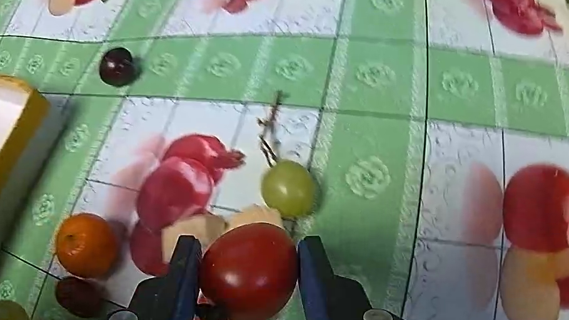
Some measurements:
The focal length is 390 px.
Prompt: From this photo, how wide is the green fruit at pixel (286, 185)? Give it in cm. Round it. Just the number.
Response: 3

